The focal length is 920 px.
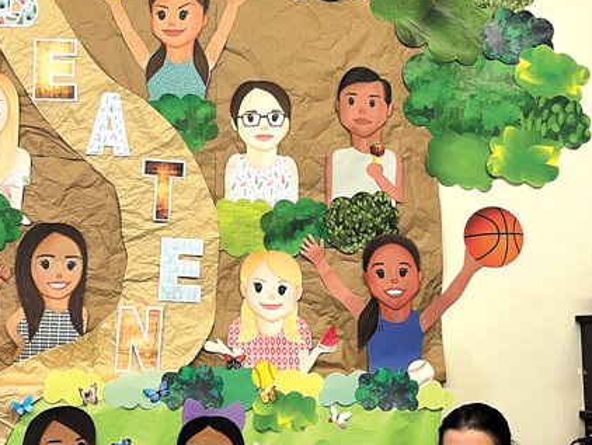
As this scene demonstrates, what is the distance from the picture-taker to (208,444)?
3022 millimetres

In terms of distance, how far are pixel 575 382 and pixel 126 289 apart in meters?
1.64

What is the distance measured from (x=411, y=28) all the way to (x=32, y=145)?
1410 mm

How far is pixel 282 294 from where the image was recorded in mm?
3157

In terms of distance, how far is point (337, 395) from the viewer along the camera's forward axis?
10.3 feet

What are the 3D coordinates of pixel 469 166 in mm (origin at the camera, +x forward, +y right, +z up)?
(3353, 613, 201)

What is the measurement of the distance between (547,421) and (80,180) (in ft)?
6.06

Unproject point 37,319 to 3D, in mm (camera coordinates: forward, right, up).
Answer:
(3001, -861, -323)

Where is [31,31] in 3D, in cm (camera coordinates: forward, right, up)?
(310, -91, 66)

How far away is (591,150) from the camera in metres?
3.49

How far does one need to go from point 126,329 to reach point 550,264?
1540 mm

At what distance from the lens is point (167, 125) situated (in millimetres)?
3149

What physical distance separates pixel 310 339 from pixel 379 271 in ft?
1.10

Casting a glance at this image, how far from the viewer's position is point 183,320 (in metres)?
3.08

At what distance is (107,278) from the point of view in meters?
3.07

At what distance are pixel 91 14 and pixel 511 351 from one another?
1.90 metres

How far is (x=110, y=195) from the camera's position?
310cm

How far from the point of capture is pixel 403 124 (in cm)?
332
